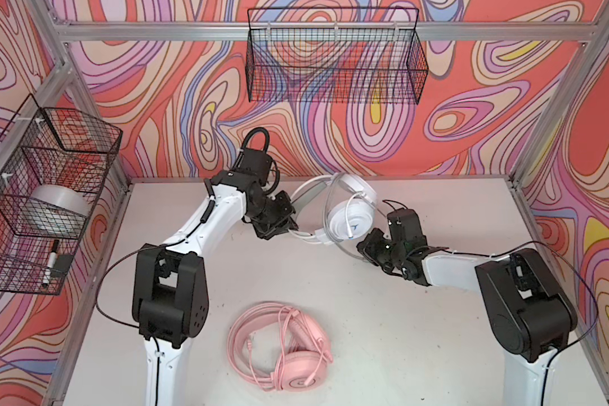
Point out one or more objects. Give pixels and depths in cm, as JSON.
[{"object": "pink headphones", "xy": [305, 361], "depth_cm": 79.4}, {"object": "grey tape roll", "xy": [69, 200], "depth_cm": 75.1}]
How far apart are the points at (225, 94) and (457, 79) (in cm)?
59.4
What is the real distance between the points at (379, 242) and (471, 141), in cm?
49.3
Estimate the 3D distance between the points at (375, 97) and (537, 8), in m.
0.40
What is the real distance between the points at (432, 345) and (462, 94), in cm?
64.7
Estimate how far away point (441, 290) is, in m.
1.00
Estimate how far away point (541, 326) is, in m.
0.54
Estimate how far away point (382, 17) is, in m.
0.94
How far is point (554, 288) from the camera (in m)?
0.57
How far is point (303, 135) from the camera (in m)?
1.18
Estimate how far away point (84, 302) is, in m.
1.02
